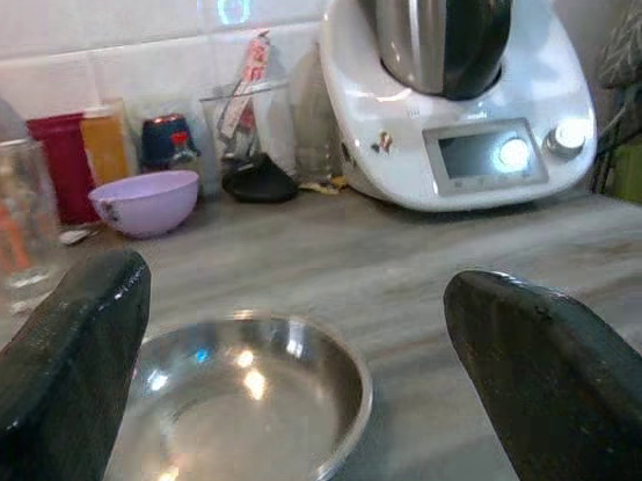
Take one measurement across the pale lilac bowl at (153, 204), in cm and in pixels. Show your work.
Real size ≈ 12.5 cm
Edge pixels: (101, 216), (198, 194)
Size in the image = sqrt((198 - 101)^2 + (216 - 194)^2) = 99 px
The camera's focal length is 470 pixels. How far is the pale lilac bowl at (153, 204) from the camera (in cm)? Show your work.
Depth = focal length * real size / size in the image = 470 * 12.5 / 99 = 59.3 cm
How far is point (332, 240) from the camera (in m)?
0.52
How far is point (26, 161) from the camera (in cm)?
40.6
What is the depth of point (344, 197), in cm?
67.1
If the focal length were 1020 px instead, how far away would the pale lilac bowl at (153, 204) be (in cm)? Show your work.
Depth = focal length * real size / size in the image = 1020 * 12.5 / 99 = 128.8 cm
